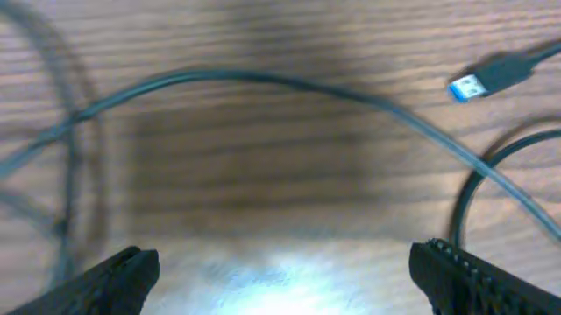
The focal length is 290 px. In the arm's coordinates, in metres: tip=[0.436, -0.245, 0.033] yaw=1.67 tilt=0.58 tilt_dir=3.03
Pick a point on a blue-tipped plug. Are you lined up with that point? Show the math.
Blue-tipped plug: at (474, 85)
Spot straight below the gripper: (270, 239)
Offset right in the picture ≈ 0.102 m
Offset up in the picture ≈ 0.077 m
Picture right, in the arm's axes = (cos(yaw), sin(yaw)) = (cos(1.67), sin(1.67)) = (-0.099, 0.995)
Picture up, in the arm's axes = (-sin(yaw), cos(yaw)) = (-0.995, -0.099)
Move = offset right · picture right + offset up · picture up = 0.102 · (-0.099, 0.995) + 0.077 · (-0.995, -0.099) = (-0.087, 0.094) m
Goal = tip + move = (0.436, -0.245) + (-0.087, 0.094) = (0.349, -0.151) m
Distance to move = √((-0.087)² + 0.094²) = 0.128 m
Lined up (within 0.02 m)? 0.128 ≥ 0.02, so no
